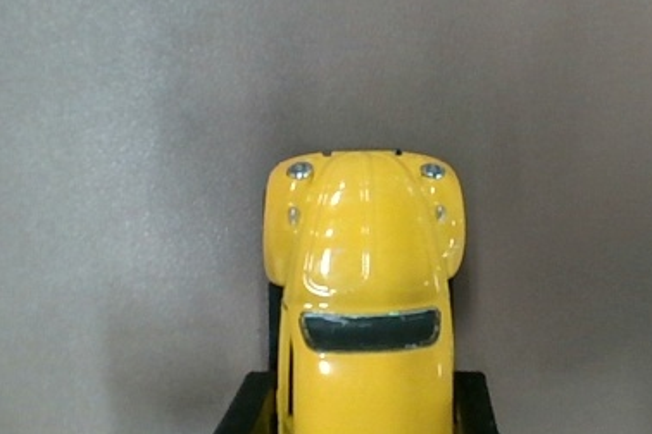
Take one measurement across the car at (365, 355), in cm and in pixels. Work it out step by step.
True span ≈ 3.9 cm
Opposite edges: (273, 355), (452, 355)
Span in pixels = 452 - 273 = 179 px
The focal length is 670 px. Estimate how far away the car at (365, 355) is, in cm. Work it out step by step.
Depth = focal length * true span / span in pixels = 670 * 3.9 / 179 = 14.6 cm
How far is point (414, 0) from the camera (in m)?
0.174
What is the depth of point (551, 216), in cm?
18.1
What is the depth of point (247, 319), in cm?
16.8
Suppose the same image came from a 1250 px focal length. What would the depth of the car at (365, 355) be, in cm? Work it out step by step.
Depth = focal length * true span / span in pixels = 1250 * 3.9 / 179 = 27.2 cm
